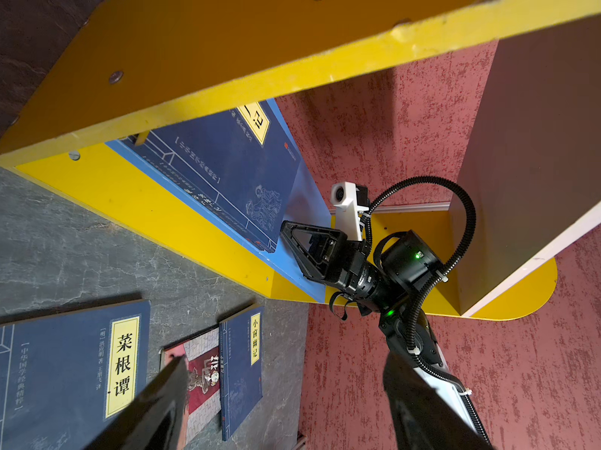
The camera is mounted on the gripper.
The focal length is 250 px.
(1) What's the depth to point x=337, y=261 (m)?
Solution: 0.33 m
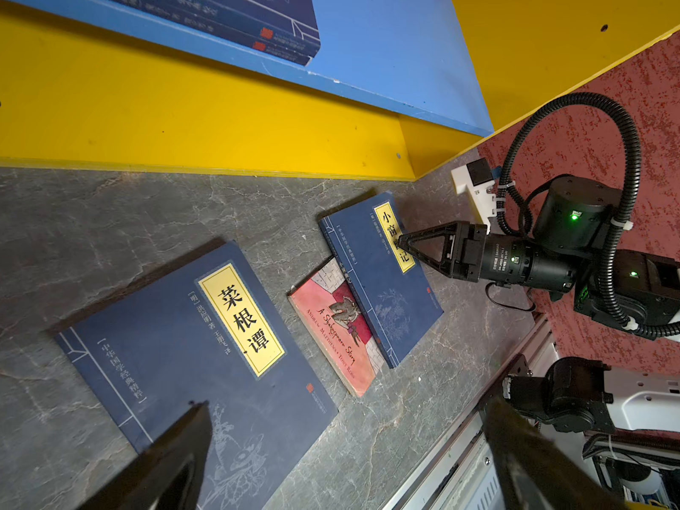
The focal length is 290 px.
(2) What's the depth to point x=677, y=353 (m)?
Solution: 0.55 m
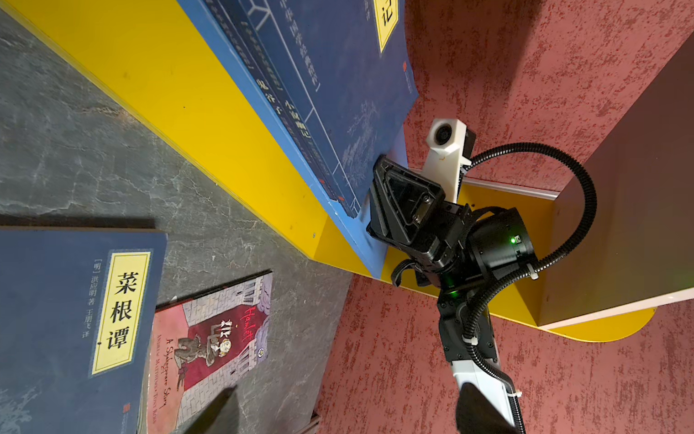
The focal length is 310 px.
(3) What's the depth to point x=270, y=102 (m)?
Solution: 0.16 m
